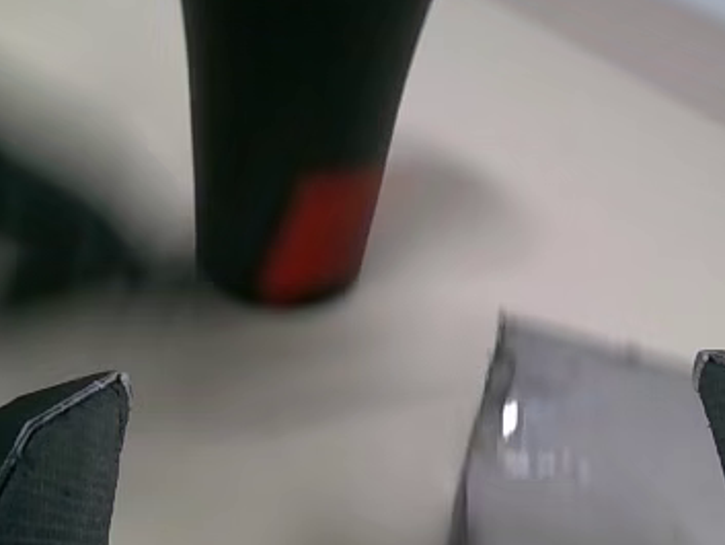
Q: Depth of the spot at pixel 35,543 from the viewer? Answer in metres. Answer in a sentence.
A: In this image, the depth of the spot at pixel 35,543 is roughly 0.069 metres.
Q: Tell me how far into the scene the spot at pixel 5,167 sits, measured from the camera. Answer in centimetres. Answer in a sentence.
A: Relative to the camera, the spot at pixel 5,167 sits at a depth of 16.7 centimetres.
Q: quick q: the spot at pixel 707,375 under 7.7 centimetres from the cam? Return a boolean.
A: False
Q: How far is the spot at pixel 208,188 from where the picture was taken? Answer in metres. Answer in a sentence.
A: The spot at pixel 208,188 has a depth from the camera of 0.256 metres.
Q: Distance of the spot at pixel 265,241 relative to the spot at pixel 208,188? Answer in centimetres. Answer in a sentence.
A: The straight-line distance between the spot at pixel 208,188 and the spot at pixel 265,241 is 2.5 centimetres.
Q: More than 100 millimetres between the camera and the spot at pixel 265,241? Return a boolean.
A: True
